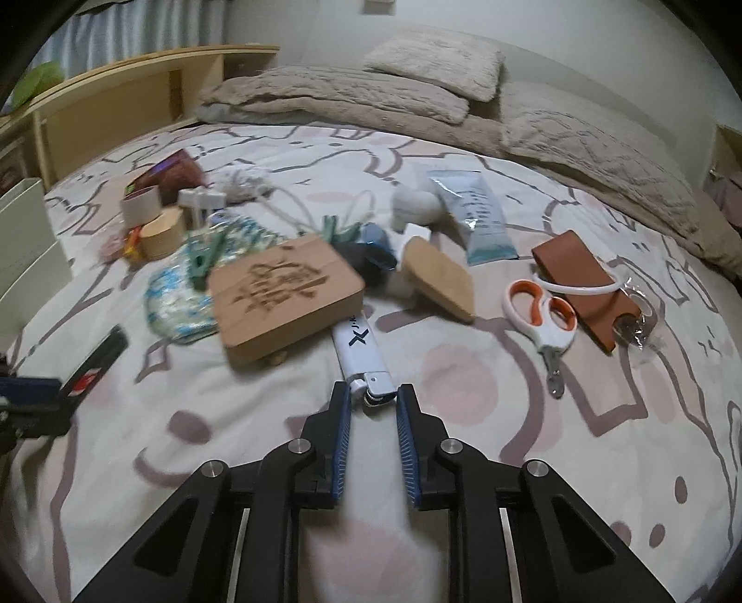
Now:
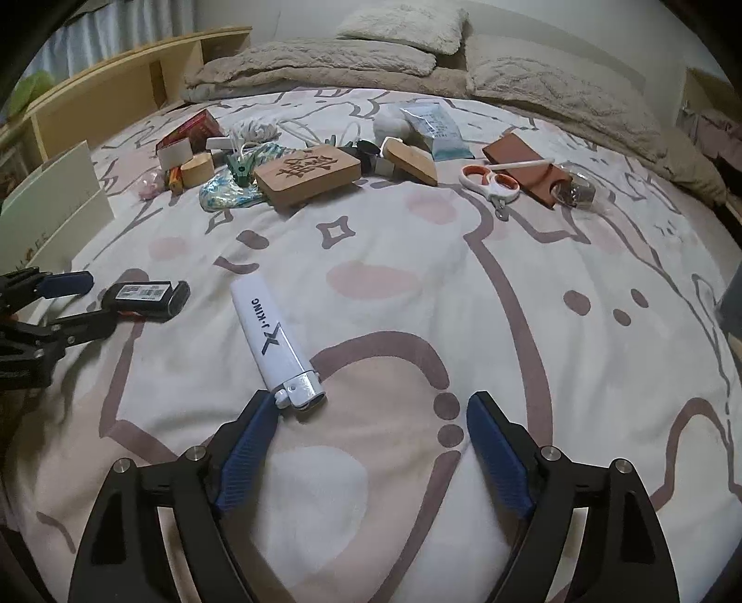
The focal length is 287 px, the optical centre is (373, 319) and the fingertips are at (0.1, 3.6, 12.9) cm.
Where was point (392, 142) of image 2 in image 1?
[414, 247]
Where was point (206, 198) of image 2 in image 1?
[148, 305]
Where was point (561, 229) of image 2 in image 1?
[621, 401]
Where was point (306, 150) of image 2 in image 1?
[288, 246]
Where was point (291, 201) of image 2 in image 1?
[254, 356]
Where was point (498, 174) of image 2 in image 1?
[552, 298]
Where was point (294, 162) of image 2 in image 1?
[264, 272]
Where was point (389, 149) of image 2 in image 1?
[410, 264]
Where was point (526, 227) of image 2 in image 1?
[582, 406]
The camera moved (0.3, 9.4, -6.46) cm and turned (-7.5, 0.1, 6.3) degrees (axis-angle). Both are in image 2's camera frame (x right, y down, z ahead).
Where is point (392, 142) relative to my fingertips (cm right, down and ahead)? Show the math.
Match in image 1: (414, 247)
Lens distortion: too large to triangulate
Depth ≈ 22.9 cm
Right of the camera ≈ 1.7 cm
Down from the camera ≈ -16.4 cm
From the fingertips = (right, down, depth) − fingertips = (1.7, -16.4, 22.9) − (0.1, 3.6, 12.9) = (1.6, -20.0, 10.0) cm
Would closing now pinch that exact spot? no
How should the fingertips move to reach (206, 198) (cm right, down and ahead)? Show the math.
Match in image 1: (148, 305)
Lens distortion: too large to triangulate
Depth ≈ 20.3 cm
Right of the camera ≈ -14.6 cm
Down from the camera ≈ -10.6 cm
From the fingertips = (right, down, depth) − fingertips = (-14.6, -10.6, 20.3) − (0.1, 3.6, 12.9) = (-14.7, -14.2, 7.4) cm
Would closing now pinch that exact spot? no
